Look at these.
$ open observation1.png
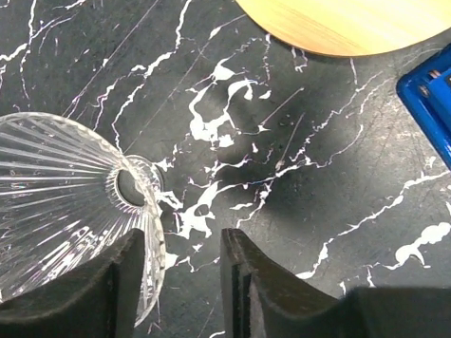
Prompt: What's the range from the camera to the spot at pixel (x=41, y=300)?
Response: 0.071 metres, roughly.

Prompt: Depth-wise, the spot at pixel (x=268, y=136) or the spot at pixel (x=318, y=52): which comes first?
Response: The spot at pixel (x=318, y=52) is closer to the camera.

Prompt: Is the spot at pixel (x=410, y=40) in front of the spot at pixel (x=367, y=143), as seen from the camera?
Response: Yes

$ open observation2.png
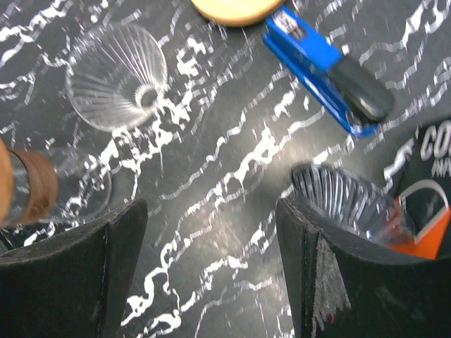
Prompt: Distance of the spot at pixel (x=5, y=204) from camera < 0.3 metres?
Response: Yes

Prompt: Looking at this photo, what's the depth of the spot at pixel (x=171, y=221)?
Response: 0.316 metres.

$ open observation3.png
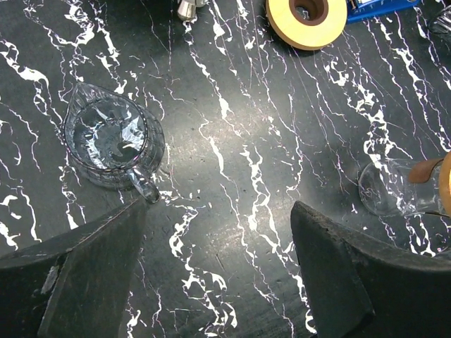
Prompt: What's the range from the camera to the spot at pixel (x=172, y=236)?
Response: The spot at pixel (x=172, y=236) sits about 0.356 metres away.

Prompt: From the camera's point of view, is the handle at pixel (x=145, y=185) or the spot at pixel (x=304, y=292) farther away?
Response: The spot at pixel (x=304, y=292), I'd say.

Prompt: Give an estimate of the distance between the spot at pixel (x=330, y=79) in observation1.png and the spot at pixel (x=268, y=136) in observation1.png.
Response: approx 0.038 metres

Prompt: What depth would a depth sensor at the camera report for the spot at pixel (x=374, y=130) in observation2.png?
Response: Maybe 0.277 metres.

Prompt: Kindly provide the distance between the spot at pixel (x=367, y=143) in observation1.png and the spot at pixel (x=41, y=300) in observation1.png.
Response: Just about 0.155 metres.

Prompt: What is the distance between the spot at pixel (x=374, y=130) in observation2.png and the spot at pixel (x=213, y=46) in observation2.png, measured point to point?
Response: Just about 0.194 metres.

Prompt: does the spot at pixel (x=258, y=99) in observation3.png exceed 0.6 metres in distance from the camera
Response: No

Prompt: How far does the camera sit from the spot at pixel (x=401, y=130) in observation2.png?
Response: It's roughly 0.277 metres from the lens.

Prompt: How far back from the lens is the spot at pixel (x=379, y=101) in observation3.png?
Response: The spot at pixel (x=379, y=101) in observation3.png sits about 0.431 metres away.

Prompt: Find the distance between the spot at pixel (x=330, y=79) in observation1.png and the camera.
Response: Somewhere near 0.178 metres.

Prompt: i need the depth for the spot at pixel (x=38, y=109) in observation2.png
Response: Looks like 0.348 metres.

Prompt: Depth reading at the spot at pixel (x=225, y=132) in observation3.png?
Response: Roughly 0.377 metres.

